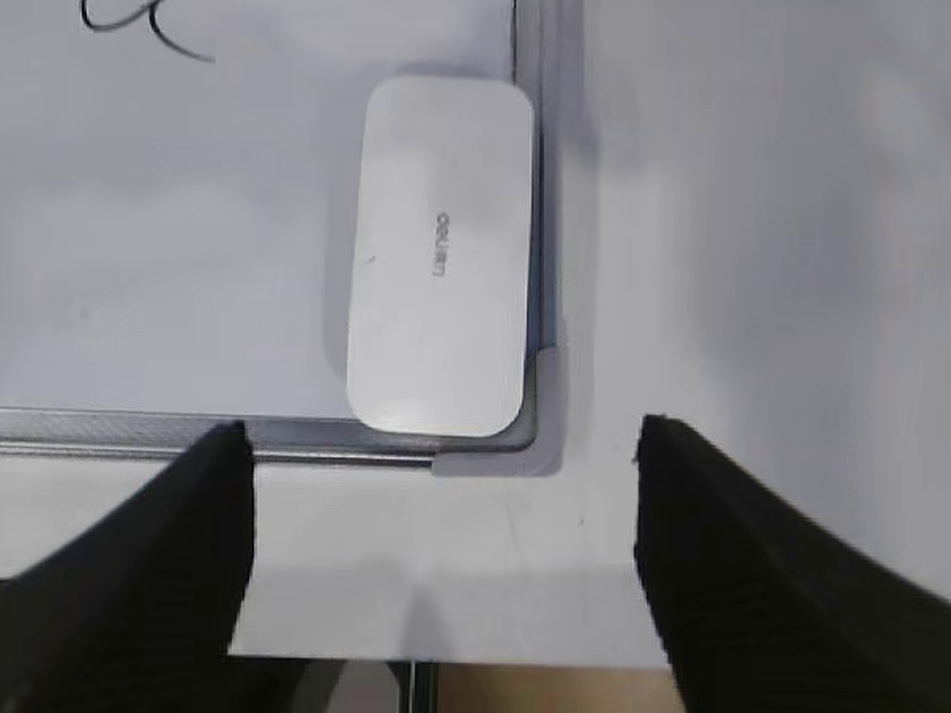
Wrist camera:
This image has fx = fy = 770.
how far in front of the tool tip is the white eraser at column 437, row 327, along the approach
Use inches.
5.4 in
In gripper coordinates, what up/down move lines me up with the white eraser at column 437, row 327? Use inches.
down 1.6 in
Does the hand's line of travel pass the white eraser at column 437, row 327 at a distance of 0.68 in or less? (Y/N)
N
